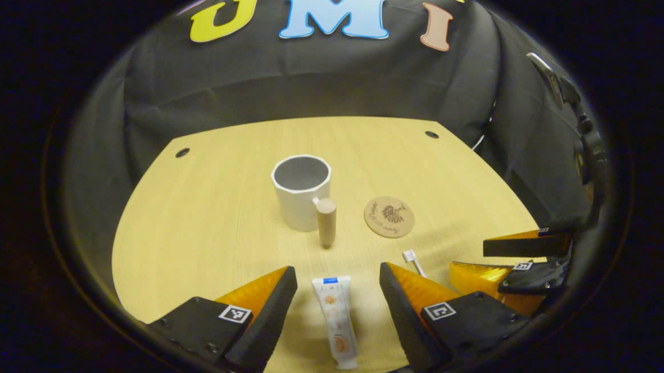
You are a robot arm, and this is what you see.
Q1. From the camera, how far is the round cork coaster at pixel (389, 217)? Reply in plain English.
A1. The depth is 31.0 cm.

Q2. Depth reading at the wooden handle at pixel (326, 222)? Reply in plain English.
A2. About 20.5 cm from the camera.

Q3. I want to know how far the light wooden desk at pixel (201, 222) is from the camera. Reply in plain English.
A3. It's 29.1 cm away.

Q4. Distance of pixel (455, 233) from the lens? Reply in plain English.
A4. 28.4 cm, roughly.

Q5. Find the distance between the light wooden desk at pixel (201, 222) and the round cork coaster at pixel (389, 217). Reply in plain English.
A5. The distance is about 36.8 cm.

